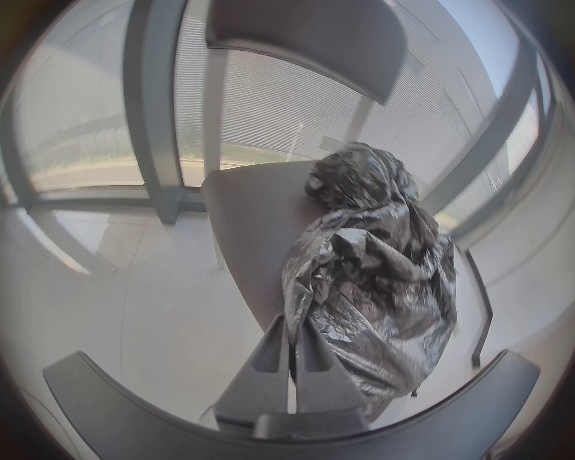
In terms of distance from the camera, does pixel x=376, y=100 exceed pixel x=194, y=247?
Answer: Nope
Depth estimate for pixel x=217, y=365, please. [centimetres] Use a full sentence.
Answer: Pixel x=217, y=365 lies at roughly 35.8 cm from the camera.
Pixel x=228, y=133 and pixel x=166, y=158: which is further from the camera? Use a full sentence.
Answer: In this photo, of pixel x=228, y=133 and pixel x=166, y=158, the more distant one is pixel x=228, y=133.
How far from pixel x=228, y=133 is pixel x=217, y=175? [centimetres] Use a full sentence.
Answer: The direct distance between pixel x=217, y=175 and pixel x=228, y=133 works out to 39.0 cm.
Tell which is farther away: pixel x=238, y=156 or pixel x=217, y=175. Use a full sentence.
Answer: Out of pixel x=238, y=156 and pixel x=217, y=175, the one further from the camera is pixel x=238, y=156.
Please compute the straight-line distance between pixel x=238, y=156 and pixel x=166, y=158. [centimetres] Use a full sentence.
Answer: The Euclidean distance from pixel x=238, y=156 to pixel x=166, y=158 measures 27.3 cm.
